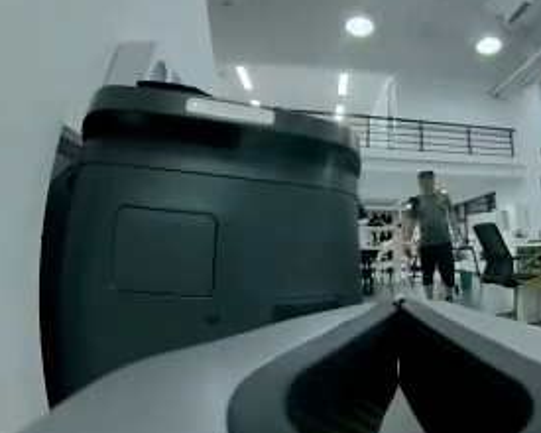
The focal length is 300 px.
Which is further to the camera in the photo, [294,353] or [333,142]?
[333,142]

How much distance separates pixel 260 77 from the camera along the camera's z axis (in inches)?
190.98

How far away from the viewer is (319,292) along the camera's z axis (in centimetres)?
49.6

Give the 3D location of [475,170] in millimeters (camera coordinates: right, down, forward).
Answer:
(3166, -647, 3889)

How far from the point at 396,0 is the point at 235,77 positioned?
293.4cm

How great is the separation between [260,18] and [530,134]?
4.957m

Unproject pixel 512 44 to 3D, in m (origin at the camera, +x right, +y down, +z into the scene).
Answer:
(3.581, -2.669, 3.022)

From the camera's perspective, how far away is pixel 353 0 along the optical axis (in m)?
3.451

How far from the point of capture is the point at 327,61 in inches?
184.26

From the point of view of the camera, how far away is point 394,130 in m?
4.341

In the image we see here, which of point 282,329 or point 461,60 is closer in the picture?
point 282,329

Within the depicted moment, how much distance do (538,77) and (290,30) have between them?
169.04 inches

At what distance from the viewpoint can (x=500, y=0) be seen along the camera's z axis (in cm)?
244.6

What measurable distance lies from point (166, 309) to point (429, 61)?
5231 millimetres

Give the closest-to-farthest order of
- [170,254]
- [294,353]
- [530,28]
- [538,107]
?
1. [294,353]
2. [170,254]
3. [530,28]
4. [538,107]

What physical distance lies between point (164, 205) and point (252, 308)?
19.8 cm

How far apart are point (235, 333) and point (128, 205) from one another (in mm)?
242

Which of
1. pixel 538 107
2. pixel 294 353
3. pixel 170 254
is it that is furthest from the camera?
pixel 538 107

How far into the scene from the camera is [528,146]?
3596 millimetres

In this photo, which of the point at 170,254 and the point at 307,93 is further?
the point at 307,93

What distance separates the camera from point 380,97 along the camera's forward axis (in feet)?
15.100

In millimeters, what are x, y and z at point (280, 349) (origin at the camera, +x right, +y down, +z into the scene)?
(1, 36, 83)

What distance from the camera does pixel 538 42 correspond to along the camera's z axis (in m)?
2.748
